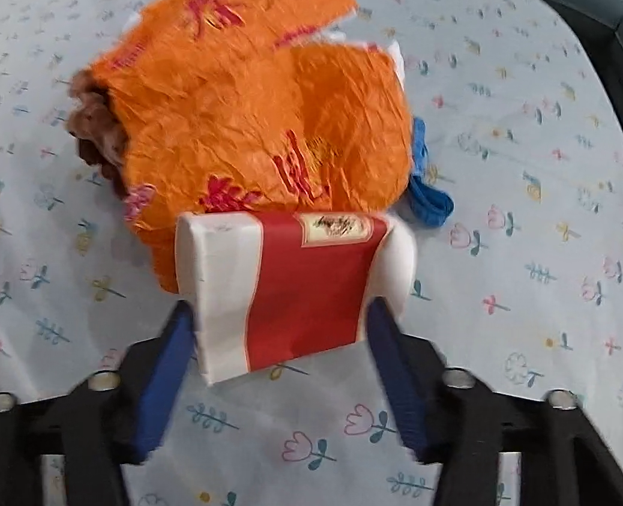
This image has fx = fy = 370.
Prompt: How far back from the lens is the surface at (484,257)?
1. 36 centimeters 2. 19 centimeters 3. 70 centimeters
Response: 2

Prompt: Depth estimate for the blue scrap seen at (430,197), please.
1. 19 centimeters 2. 5 centimeters 3. 7 centimeters 4. 12 centimeters
Response: 1

Prompt: Give the depth of the surface at (13,77) relative to the camera.
1. 45 centimeters 2. 23 centimeters 3. 12 centimeters 4. 86 centimeters
Response: 2

Prompt: The crumpled orange plastic bag seen at (256,94) — depth?
1. 13 centimeters 2. 20 centimeters
Response: 1

Prompt: quick q: the surface at (359,490) under 10 centimeters from the cam?
1. No 2. Yes
Response: 1

Prompt: Estimate the distance from the camera to the surface at (39,24).
1. 26 centimeters 2. 3 centimeters 3. 13 centimeters 4. 6 centimeters
Response: 1

Prompt: Tell me whether the surface at (332,84) is closer to the camera than the surface at (210,151).
1. No 2. Yes
Response: 1

Prompt: In this picture, how far from the camera is the surface at (265,317)?
1. 9 centimeters 2. 19 centimeters 3. 13 centimeters
Response: 3

